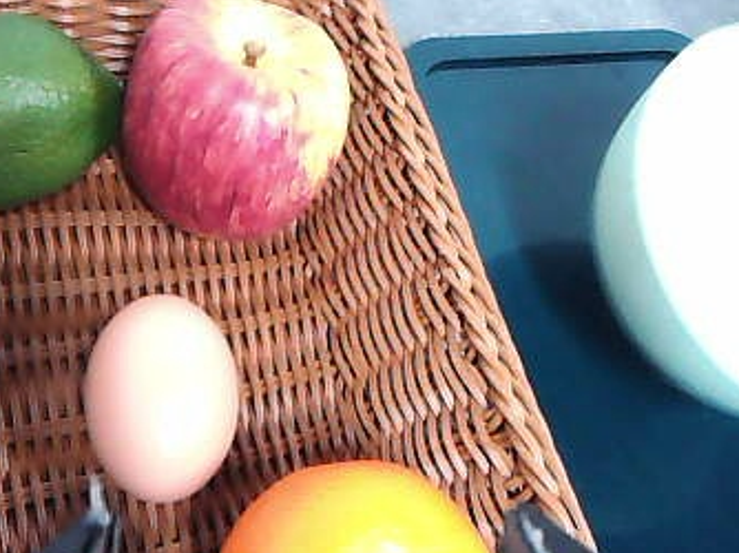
If the image were displayed upside down on a monitor, which of the red-yellow apple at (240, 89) or the egg at (162, 374) would a viewer see further up the screen? the egg
Which direction, right or left, would you tug the red-yellow apple to get it farther from the middle of the image? left
Suppose the picture is shown in a mirror. Does the egg at (162, 374) then appear on the right? yes
